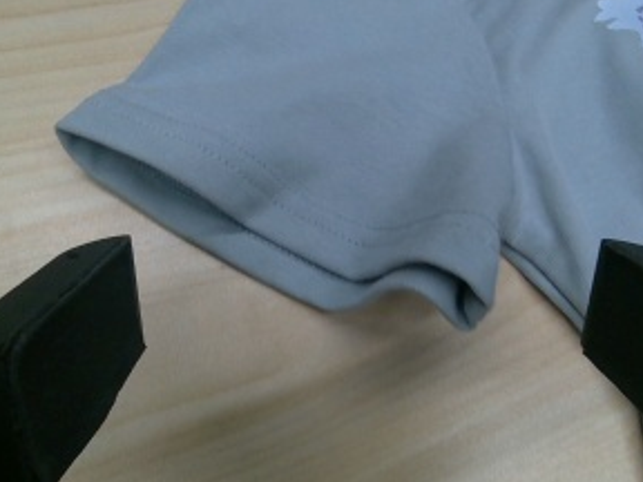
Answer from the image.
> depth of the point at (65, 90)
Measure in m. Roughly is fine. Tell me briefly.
The camera is 0.15 m from the point at (65, 90).
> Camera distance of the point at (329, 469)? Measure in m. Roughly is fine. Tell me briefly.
Maybe 0.12 m.
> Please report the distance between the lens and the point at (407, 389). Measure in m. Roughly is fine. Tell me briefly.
It's 0.13 m away.
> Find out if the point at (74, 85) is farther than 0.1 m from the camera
yes
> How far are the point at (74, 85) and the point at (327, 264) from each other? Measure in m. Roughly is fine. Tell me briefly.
I get 0.10 m.
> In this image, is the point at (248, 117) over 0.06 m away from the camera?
yes
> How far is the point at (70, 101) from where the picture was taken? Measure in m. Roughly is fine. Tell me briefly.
Maybe 0.15 m.
